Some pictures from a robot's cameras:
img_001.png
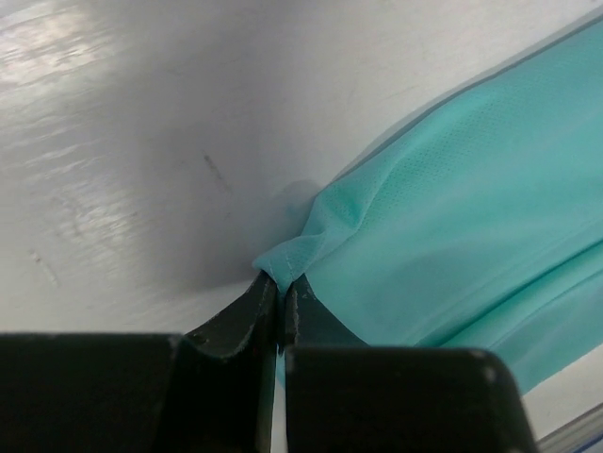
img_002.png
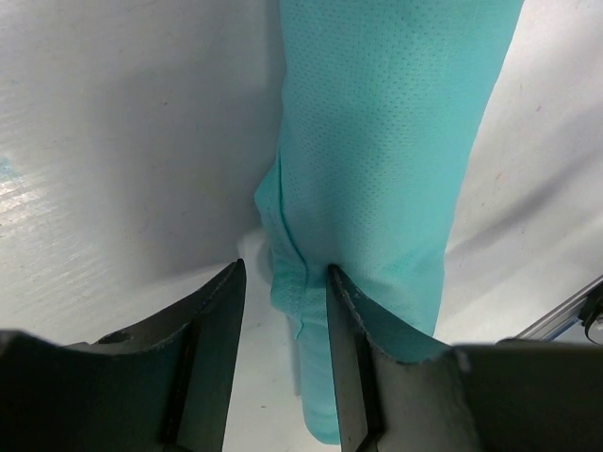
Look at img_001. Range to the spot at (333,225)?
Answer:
144 millimetres, roughly.
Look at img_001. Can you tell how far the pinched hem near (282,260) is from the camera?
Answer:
Its depth is about 139 millimetres.
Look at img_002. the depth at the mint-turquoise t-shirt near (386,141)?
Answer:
Looks like 114 millimetres.
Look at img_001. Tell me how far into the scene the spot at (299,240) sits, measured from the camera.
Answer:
143 millimetres, roughly.
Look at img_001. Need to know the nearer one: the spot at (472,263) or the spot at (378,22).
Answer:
The nearer one is the spot at (378,22).
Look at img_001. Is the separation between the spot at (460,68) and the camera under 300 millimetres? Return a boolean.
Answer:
True
